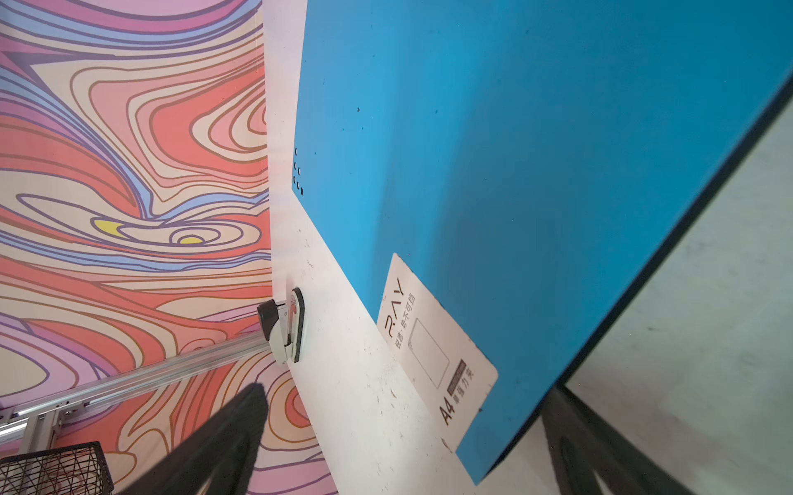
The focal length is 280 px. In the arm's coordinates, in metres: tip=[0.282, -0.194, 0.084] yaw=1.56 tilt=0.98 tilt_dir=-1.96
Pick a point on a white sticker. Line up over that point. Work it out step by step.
White sticker: at (452, 375)
Going straight down, the gripper lands at: (471, 362)
Error right in the picture ≈ -0.010 m
Error up in the picture ≈ -0.011 m
Picture right, in the arm's axes = (cos(yaw), sin(yaw)) = (cos(1.56), sin(1.56)) = (0.011, 1.000)
Picture up, in the arm's axes = (-sin(yaw), cos(yaw)) = (-1.000, 0.011)
Move = error right * picture right + error up * picture up = -0.010 * (0.011, 1.000) + (-0.011) * (-1.000, 0.011) = (0.011, -0.010) m
Goal = tip + move = (0.282, -0.194) + (0.011, -0.010) = (0.293, -0.204) m
Length of the move = sqrt(0.011^2 + (-0.010)^2) = 0.015 m
Lined up to begin with (within 0.02 m)? 0.015 < 0.02, so yes
